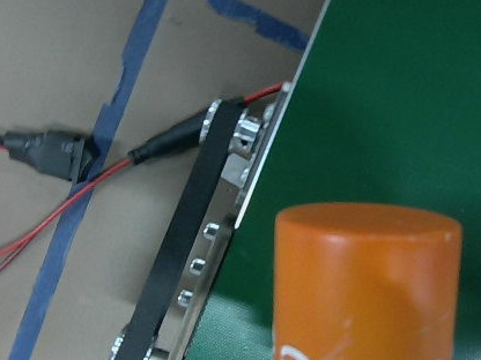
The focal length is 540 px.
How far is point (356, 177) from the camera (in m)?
0.199
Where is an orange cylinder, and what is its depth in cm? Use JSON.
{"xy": [367, 272], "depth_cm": 11.7}
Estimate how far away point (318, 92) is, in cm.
19.2
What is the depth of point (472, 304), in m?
0.210
